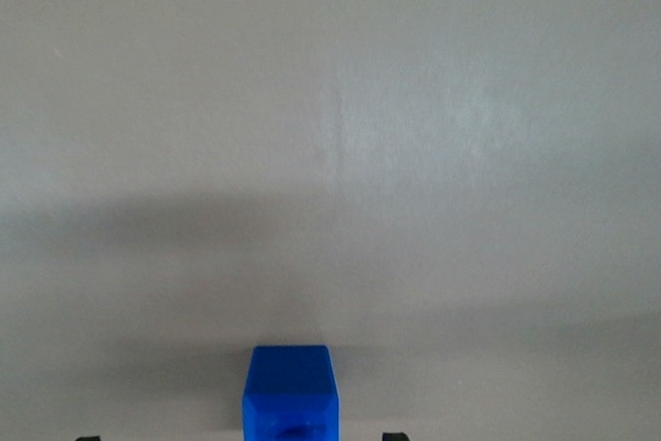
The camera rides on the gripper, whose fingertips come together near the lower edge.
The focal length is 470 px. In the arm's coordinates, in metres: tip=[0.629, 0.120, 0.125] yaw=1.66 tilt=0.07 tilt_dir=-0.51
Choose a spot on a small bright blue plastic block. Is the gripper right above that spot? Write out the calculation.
Small bright blue plastic block: pixel (291, 400)
Spot straight below the gripper: (270, 316)
Error right in the image: about 0.013 m
Error up in the image: about -0.021 m
Image right, in the arm's axes = (cos(yaw), sin(yaw)) = (cos(1.66), sin(1.66)) = (-0.089, 0.996)
Image up, in the arm's axes = (-sin(yaw), cos(yaw)) = (-0.996, -0.089)
Move = error right * image right + error up * image up = 0.013 * (-0.089, 0.996) + (-0.021) * (-0.996, -0.089) = (0.020, 0.015) m
Target = tip + move = (0.629, 0.120) + (0.020, 0.015) = (0.649, 0.135) m
Distance to move = sqrt(0.020^2 + 0.015^2) = 0.025 m
Lined up (within 0.02 m)? 0.025 >= 0.02, so no
